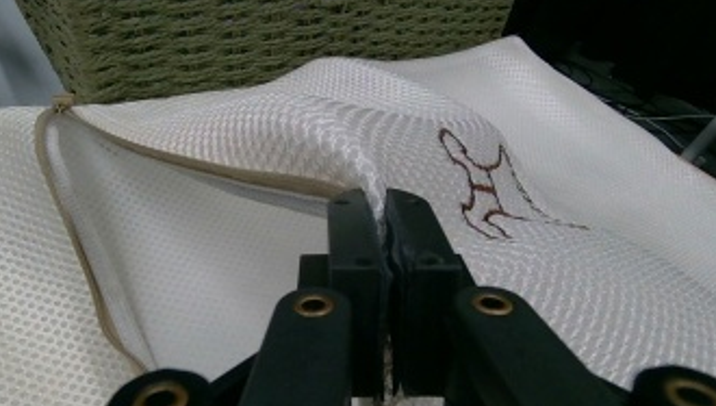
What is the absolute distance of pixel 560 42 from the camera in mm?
1945

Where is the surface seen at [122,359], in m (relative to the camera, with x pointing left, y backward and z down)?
(0.097, -0.191, 0.065)

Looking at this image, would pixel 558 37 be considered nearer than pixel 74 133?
No

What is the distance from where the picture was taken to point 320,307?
72mm

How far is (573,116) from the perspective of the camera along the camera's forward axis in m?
0.36

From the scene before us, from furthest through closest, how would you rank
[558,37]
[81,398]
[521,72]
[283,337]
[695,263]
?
[558,37] → [521,72] → [695,263] → [81,398] → [283,337]

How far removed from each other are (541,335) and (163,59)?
0.834ft

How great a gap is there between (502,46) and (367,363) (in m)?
0.38

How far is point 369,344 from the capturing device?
0.08 m

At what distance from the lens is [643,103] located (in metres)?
1.89

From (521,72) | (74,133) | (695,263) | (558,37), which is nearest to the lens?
(74,133)

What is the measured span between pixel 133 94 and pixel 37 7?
0.350ft

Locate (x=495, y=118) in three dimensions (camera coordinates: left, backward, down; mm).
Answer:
(-105, -364, -65)

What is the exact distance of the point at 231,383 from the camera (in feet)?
0.21

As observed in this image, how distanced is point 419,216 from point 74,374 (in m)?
0.17

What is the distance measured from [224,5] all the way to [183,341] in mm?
182

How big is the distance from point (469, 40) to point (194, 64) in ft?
0.84

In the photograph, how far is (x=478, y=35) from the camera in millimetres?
428

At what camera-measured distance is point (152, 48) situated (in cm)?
25.1

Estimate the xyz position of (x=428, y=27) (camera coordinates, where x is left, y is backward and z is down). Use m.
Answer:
(-0.057, -0.381, -0.142)

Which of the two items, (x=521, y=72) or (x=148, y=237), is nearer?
(x=148, y=237)

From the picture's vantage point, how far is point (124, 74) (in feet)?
0.82

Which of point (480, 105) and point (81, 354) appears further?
point (480, 105)
